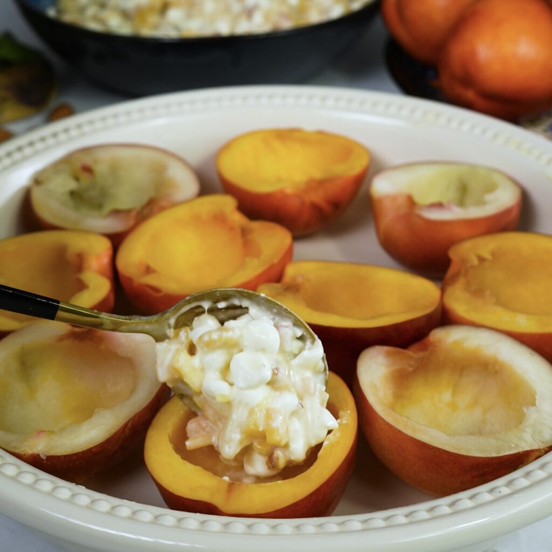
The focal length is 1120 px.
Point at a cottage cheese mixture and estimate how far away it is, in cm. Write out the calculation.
Location: (250, 389)
Edges: (182, 329), (313, 445)
Apparent span = √((313 - 182)² + (445 - 329)²) = 175 px
Physical span ≈ 5.4 cm
Depth = focal length · physical span / apparent span = 1120 · 5.4 / 175 = 34.6 cm
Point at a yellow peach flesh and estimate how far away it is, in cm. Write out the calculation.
Location: (352, 285)
Edges: (260, 288), (437, 299)
Apparent span = √((437 - 260)² + (299 - 288)²) = 177 px
Physical span ≈ 6.8 cm
Depth = focal length · physical span / apparent span = 1120 · 6.8 / 177 = 43.0 cm
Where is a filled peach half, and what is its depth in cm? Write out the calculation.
Location: (252, 498)
Edges: (150, 472), (353, 465)
Apparent span = √((353 - 150)² + (472 - 465)²) = 203 px
Physical span ≈ 6.3 cm
Depth = focal length · physical span / apparent span = 1120 · 6.3 / 203 = 34.8 cm
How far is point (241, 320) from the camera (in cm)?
35.8
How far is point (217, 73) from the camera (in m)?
0.57
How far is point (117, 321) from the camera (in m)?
0.37
